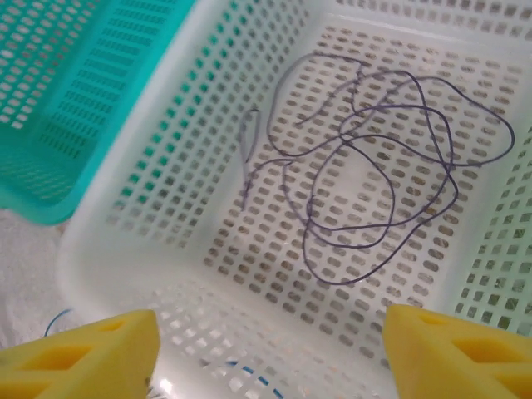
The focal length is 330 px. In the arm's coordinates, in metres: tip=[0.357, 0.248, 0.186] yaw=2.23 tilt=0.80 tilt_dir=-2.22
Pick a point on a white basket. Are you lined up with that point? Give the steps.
White basket: pixel (160, 238)
Going straight down, the gripper lands at: (326, 312)
Error right in the image ≈ -0.121 m
Error up in the image ≈ 0.057 m
Image right, in the arm's axes = (cos(yaw), sin(yaw)) = (cos(2.23), sin(2.23)) = (-0.612, 0.790)
Image up, in the arm's axes = (-sin(yaw), cos(yaw)) = (-0.790, -0.612)
Move = error right · image right + error up · image up = -0.121 · (-0.612, 0.790) + 0.057 · (-0.790, -0.612) = (0.029, -0.130) m
Goal = tip + move = (0.357, 0.248) + (0.029, -0.130) = (0.386, 0.118) m
Length of the move = √(0.029² + (-0.130)²) = 0.133 m
Lined up (within 0.02 m)? 0.133 ≥ 0.02, so no
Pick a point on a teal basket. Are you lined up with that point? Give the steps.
Teal basket: pixel (78, 58)
Going straight down, the gripper lands at: (326, 312)
Error right in the image ≈ -0.278 m
Error up in the image ≈ 0.299 m
Image right, in the arm's axes = (cos(yaw), sin(yaw)) = (cos(2.23), sin(2.23)) = (-0.612, 0.790)
Image up, in the arm's axes = (-sin(yaw), cos(yaw)) = (-0.790, -0.612)
Move = error right · image right + error up · image up = -0.278 · (-0.612, 0.790) + 0.299 · (-0.790, -0.612) = (-0.066, -0.403) m
Goal = tip + move = (0.357, 0.248) + (-0.066, -0.403) = (0.291, -0.155) m
Length of the move = √((-0.066)² + (-0.403)²) = 0.408 m
Lined up (within 0.02 m)? 0.408 ≥ 0.02, so no
